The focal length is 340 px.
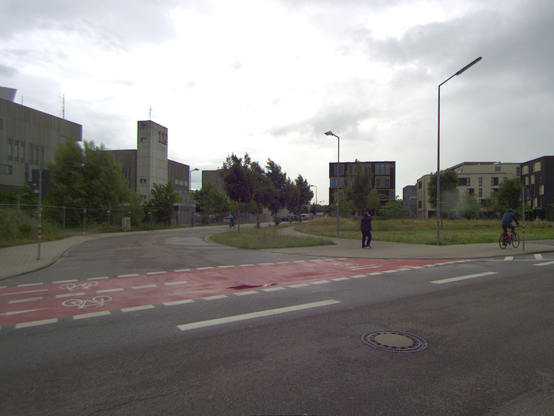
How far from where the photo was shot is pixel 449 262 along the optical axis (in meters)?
10.9

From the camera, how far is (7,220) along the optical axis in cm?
1909

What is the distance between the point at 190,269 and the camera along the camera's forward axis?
9.61 m

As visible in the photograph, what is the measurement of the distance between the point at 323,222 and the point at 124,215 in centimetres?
2253

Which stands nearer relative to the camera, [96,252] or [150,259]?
[150,259]

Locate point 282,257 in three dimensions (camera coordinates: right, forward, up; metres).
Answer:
(0.21, 12.34, -1.72)

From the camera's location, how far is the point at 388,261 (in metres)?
11.1

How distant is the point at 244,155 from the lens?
28.6m

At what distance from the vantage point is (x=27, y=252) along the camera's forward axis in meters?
14.0

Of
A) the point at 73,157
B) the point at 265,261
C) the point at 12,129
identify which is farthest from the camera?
the point at 12,129

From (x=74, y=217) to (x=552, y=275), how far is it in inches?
1373

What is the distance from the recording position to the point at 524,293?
21.2ft

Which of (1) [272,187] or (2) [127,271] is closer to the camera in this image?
(2) [127,271]

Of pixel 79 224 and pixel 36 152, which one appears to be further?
pixel 36 152

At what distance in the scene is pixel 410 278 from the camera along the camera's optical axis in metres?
8.18

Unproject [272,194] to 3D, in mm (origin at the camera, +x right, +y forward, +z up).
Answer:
(-466, 38388, 1435)

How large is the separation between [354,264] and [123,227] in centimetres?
2712

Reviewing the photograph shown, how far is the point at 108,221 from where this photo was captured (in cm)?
3326

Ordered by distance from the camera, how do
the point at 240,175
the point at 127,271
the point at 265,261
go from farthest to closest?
1. the point at 240,175
2. the point at 265,261
3. the point at 127,271

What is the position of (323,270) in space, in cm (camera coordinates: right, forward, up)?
(129, 931, -164)

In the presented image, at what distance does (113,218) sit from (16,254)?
810 inches

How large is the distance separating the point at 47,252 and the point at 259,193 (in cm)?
2349

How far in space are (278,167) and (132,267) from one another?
39366mm
